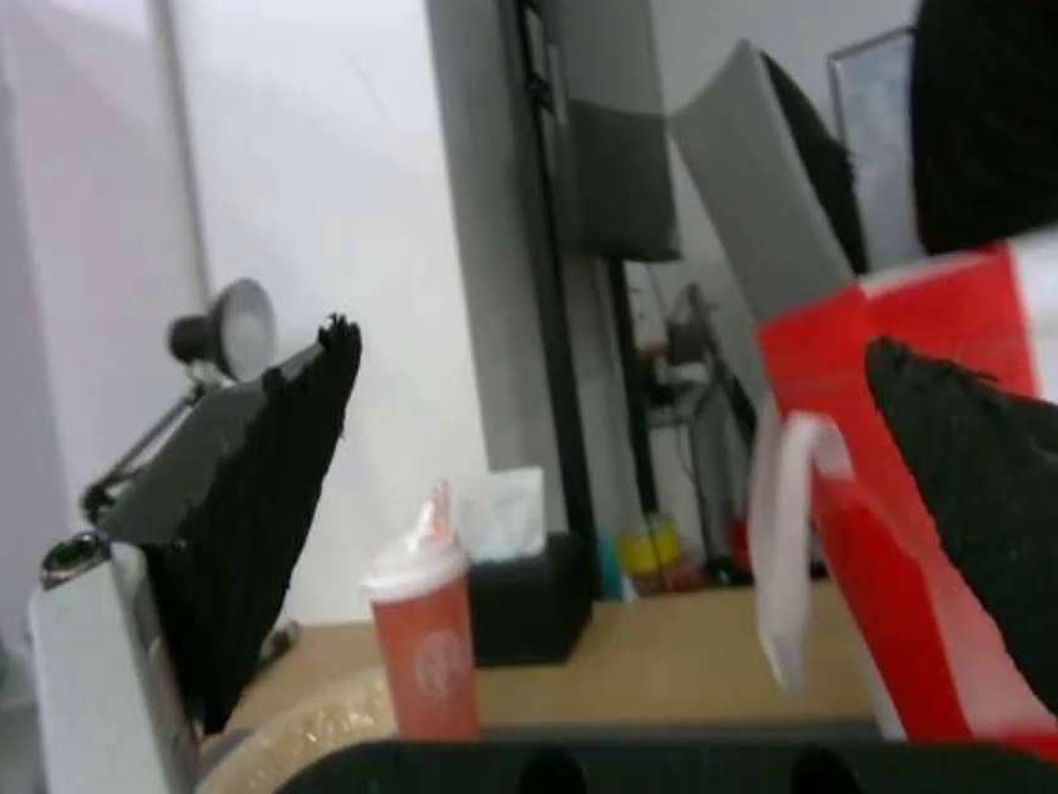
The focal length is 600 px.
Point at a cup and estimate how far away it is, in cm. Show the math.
Pixel: (417, 586)
Edge pixels: (380, 642), (471, 635)
Size in pixels = √((471 - 380)² + (642 - 635)²) = 91 px
Physical size ≈ 7.0 cm
Depth = focal length × physical size / size in pixels = 600 × 7.0 / 91 = 46.2 cm
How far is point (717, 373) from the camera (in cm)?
261.2
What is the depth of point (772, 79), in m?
1.575
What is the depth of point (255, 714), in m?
0.790
